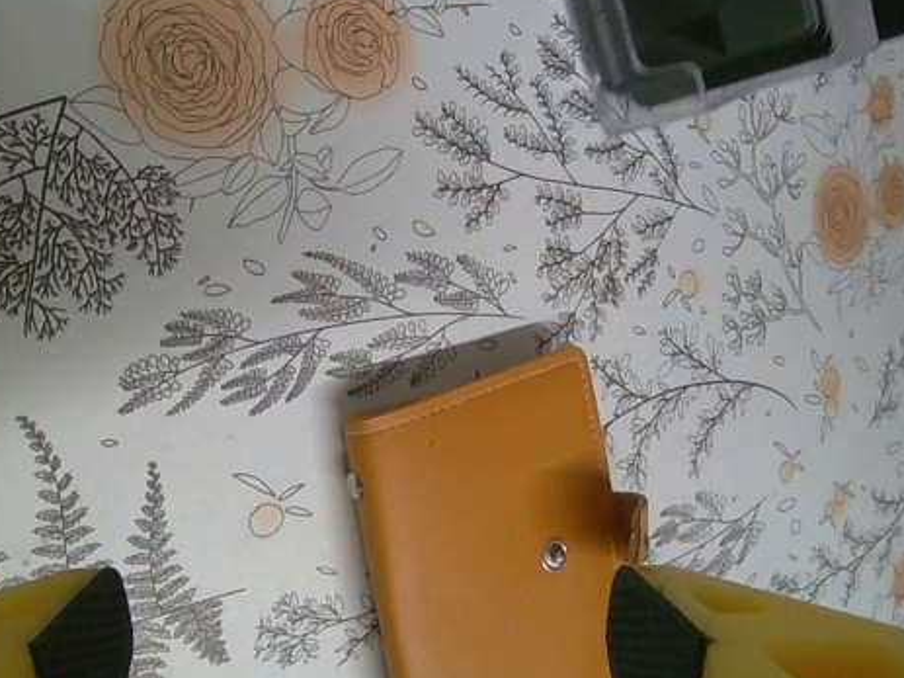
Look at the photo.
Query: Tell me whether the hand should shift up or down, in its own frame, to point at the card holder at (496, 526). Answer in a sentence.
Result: In the gripper's own frame, pointing straight at the card holder at (496, 526) requires the gripper to move down.
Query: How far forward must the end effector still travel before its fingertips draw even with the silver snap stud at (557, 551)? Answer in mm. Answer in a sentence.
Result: The approach depth from the fingertips to the silver snap stud at (557, 551) is about 86mm.
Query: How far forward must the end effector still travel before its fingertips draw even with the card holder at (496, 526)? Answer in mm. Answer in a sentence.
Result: The approach depth from the fingertips to the card holder at (496, 526) is about 82mm.
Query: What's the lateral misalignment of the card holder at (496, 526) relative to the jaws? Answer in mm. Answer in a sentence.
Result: Measured sideways from the fingers, the position of the card holder at (496, 526) is 34mm to the right.
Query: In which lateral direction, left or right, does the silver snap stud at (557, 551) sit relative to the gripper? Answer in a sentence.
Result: Compared with the jaws, the silver snap stud at (557, 551) is off to the right.
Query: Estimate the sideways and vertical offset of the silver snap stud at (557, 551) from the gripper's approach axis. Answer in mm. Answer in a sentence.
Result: The sideways and vertical offset from the gripper's axis to the silver snap stud at (557, 551) is 52mm to the right and 71mm down.
